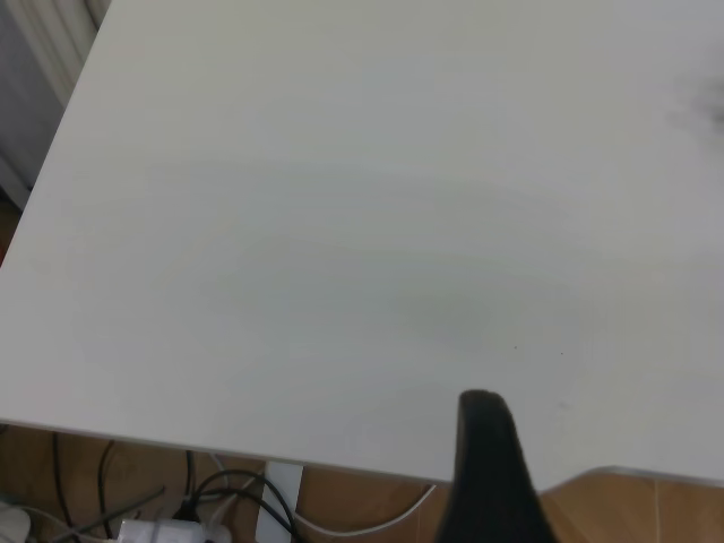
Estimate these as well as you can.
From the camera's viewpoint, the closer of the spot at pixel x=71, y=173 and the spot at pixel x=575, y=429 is the spot at pixel x=575, y=429.
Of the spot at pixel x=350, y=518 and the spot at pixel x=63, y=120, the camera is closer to the spot at pixel x=63, y=120.
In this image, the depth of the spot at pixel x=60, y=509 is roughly 1.582 metres.
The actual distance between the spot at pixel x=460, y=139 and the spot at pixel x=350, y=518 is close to 1.129 metres.
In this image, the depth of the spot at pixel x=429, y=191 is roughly 0.552 metres.
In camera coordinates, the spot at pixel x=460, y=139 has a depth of 0.574 metres.
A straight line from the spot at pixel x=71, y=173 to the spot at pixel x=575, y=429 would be 0.435 metres long.
